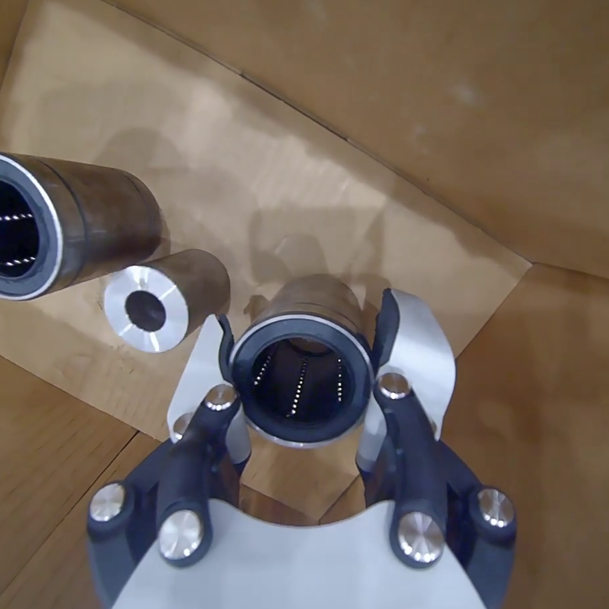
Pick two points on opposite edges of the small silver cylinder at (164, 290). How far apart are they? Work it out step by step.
True size ≈ 3.3 cm
Edges: (150, 261), (187, 335)
Apparent size = sqrt((187 - 150)^2 + (335 - 261)^2) = 83 px
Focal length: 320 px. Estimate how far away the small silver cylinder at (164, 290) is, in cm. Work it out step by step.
Depth = focal length * true size / apparent size = 320 * 3.3 / 83 = 12.7 cm
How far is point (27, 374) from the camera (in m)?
0.201
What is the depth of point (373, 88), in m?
0.082
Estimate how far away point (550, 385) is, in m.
0.115
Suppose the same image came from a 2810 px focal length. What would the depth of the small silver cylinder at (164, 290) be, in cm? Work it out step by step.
Depth = focal length * true size / apparent size = 2810 * 3.3 / 83 = 111.7 cm
